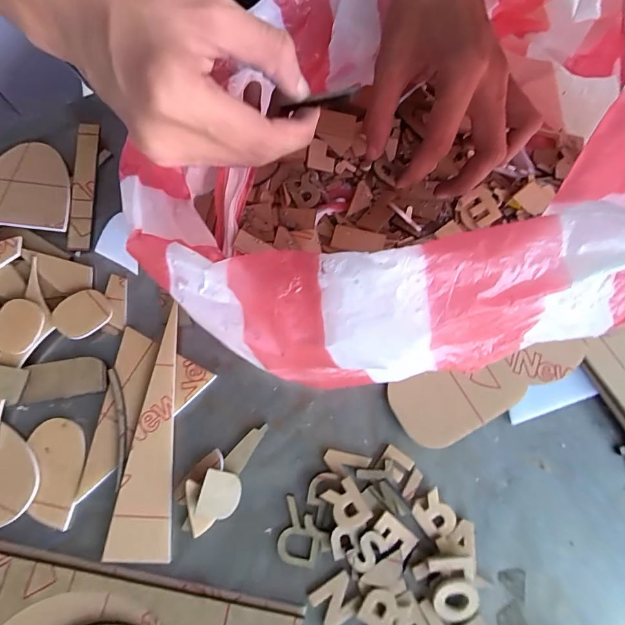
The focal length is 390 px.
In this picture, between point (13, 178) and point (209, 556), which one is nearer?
point (209, 556)

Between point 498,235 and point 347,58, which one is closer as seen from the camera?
point 498,235

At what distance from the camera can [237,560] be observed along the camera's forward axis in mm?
253

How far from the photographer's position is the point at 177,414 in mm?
273

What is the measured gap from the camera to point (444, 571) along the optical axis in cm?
24.8

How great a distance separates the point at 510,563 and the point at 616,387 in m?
0.145

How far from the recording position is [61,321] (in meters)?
0.276

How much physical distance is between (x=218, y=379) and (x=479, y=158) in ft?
0.758

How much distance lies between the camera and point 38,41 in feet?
0.602

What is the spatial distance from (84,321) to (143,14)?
0.202 metres

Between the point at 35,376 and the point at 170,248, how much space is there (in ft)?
0.526

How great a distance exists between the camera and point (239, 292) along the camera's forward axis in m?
0.182

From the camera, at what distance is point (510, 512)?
263mm

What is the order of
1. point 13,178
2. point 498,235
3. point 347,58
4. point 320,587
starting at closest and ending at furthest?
point 498,235
point 320,587
point 347,58
point 13,178

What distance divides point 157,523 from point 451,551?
0.195 meters

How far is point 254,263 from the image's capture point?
0.178 metres

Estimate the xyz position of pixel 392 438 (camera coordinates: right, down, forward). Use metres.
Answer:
(0.057, 0.089, 0.274)

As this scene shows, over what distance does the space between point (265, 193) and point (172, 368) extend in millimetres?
146

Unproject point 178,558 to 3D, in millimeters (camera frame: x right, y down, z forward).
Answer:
(-88, 161, 253)

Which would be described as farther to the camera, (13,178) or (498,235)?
(13,178)

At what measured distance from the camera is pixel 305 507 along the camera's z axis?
262mm

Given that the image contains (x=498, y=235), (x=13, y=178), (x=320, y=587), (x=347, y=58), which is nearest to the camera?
(x=498, y=235)

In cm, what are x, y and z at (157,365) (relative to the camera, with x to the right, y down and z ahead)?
(-11.0, 3.8, 27.3)
